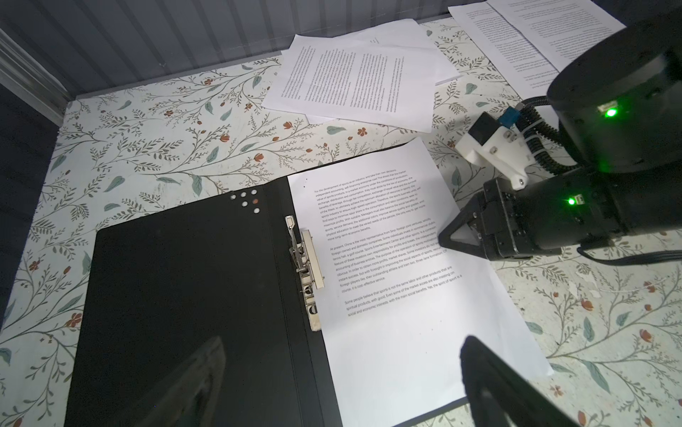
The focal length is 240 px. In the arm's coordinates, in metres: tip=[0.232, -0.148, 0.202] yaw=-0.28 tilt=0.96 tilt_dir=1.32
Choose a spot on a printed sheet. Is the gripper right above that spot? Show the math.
Printed sheet: at (399, 332)
Where the gripper would land: (345, 351)
Gap right in the image ≈ 0.062 m
Gap up in the image ≈ 0.018 m
Image right, in the arm's axes = (cos(yaw), sin(yaw)) = (cos(-0.28), sin(-0.28)) = (0.961, -0.276)
Image up, in the arm's axes = (-sin(yaw), cos(yaw)) = (0.276, 0.961)
Move = gap right × image right + gap up × image up = 0.062 × (0.961, -0.276) + 0.018 × (0.276, 0.961) = (0.065, 0.000) m
Target = tip + move = (0.232, -0.148) + (0.065, 0.000) = (0.297, -0.148) m
Length of the move = √(0.065² + 0.000²) = 0.065 m
Lined up (within 0.02 m)? 0.065 ≥ 0.02, so no
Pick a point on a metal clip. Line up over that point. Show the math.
Metal clip: at (305, 267)
Where the gripper would land: (345, 351)
Gap right in the image ≈ -0.046 m
Gap up in the image ≈ 0.085 m
Image right, in the arm's axes = (cos(yaw), sin(yaw)) = (cos(-0.28), sin(-0.28)) = (0.961, -0.276)
Image up, in the arm's axes = (-sin(yaw), cos(yaw)) = (0.276, 0.961)
Move = gap right × image right + gap up × image up = -0.046 × (0.961, -0.276) + 0.085 × (0.276, 0.961) = (-0.021, 0.094) m
Target = tip + move = (0.232, -0.148) + (-0.021, 0.094) = (0.211, -0.054) m
Length of the move = √((-0.021)² + 0.094²) = 0.096 m
Lined up before moving (within 0.02 m)? 0.096 ≥ 0.02, so no
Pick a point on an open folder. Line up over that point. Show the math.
Open folder: at (184, 295)
Where the gripper would land: (345, 351)
Gap right in the image ≈ -0.195 m
Gap up in the image ≈ 0.058 m
Image right, in the arm's axes = (cos(yaw), sin(yaw)) = (cos(-0.28), sin(-0.28)) = (0.961, -0.276)
Image up, in the arm's axes = (-sin(yaw), cos(yaw)) = (0.276, 0.961)
Move = gap right × image right + gap up × image up = -0.195 × (0.961, -0.276) + 0.058 × (0.276, 0.961) = (-0.171, 0.110) m
Target = tip + move = (0.232, -0.148) + (-0.171, 0.110) = (0.061, -0.038) m
Length of the move = √((-0.171)² + 0.110²) = 0.203 m
Lined up before moving (within 0.02 m)? 0.203 ≥ 0.02, so no
